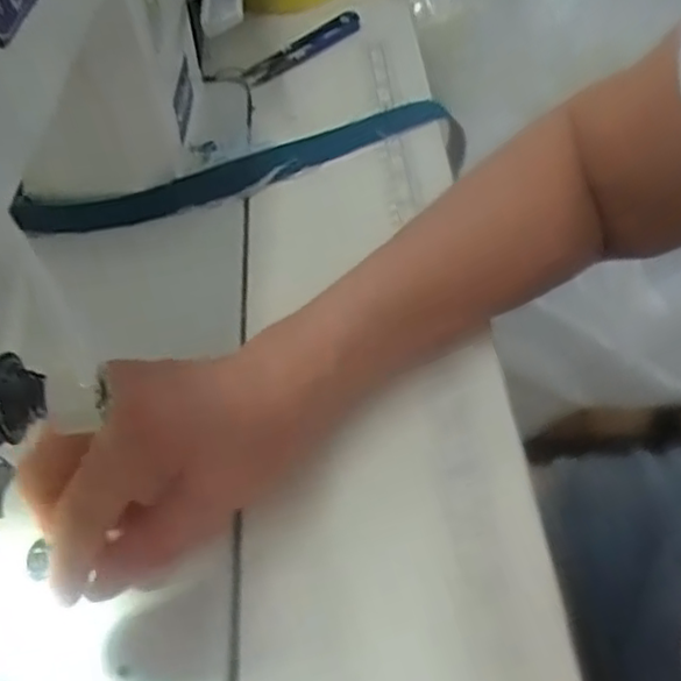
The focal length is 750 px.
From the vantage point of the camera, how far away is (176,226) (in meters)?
0.440

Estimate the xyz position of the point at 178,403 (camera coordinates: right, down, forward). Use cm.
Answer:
(-5.6, 2.2, 25.5)

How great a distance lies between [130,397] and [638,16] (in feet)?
2.005

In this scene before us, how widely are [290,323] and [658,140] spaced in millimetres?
178

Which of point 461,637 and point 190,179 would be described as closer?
point 461,637

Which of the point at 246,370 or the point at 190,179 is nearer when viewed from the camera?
the point at 246,370

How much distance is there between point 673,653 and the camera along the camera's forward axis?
1.270 ft

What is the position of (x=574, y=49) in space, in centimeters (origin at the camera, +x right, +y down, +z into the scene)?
(20.4, -25.3, 66.5)

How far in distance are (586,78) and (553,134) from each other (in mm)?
386

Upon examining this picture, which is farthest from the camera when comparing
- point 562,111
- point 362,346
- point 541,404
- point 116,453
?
point 541,404

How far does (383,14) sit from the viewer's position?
57.7 cm

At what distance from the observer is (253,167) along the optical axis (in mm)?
446

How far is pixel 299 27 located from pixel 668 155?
388mm

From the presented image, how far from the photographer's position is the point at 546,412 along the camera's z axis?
1.883ft

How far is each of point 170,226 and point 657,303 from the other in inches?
12.25

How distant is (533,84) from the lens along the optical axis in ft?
2.196

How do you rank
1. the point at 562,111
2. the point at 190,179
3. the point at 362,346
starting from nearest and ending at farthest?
the point at 362,346 < the point at 562,111 < the point at 190,179

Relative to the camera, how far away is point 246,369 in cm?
28.3

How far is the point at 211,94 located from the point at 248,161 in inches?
4.96

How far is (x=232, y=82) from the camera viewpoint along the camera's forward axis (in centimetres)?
54.4

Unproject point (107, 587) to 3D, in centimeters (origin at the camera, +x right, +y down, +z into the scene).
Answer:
(-8.2, 8.7, 25.8)

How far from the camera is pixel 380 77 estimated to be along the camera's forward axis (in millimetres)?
531

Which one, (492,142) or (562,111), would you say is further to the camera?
(492,142)
